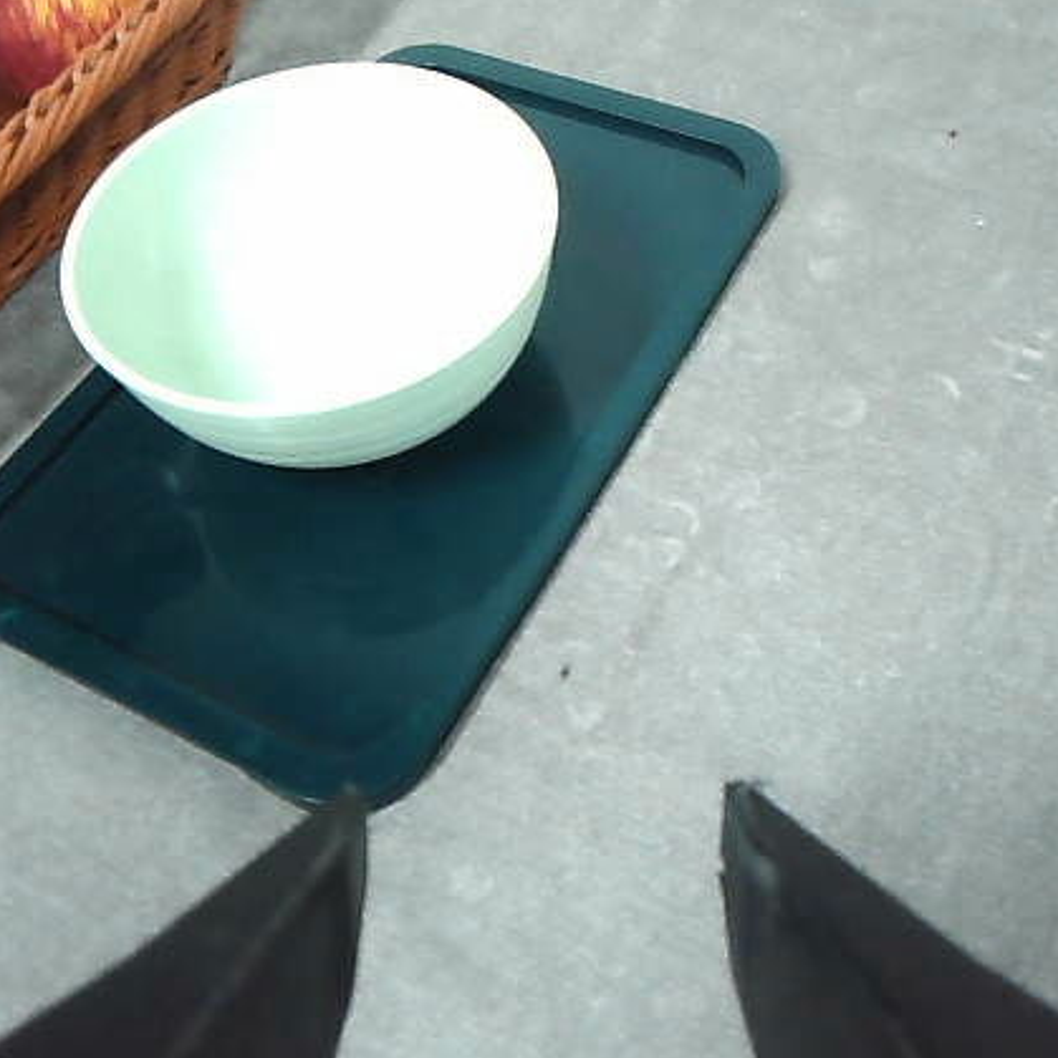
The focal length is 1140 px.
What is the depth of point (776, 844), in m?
0.109
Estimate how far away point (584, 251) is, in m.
0.376
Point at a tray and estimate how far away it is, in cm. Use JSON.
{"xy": [311, 622], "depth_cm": 31.0}
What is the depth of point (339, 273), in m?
0.353
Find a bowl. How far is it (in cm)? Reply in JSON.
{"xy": [306, 268], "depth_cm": 35.1}
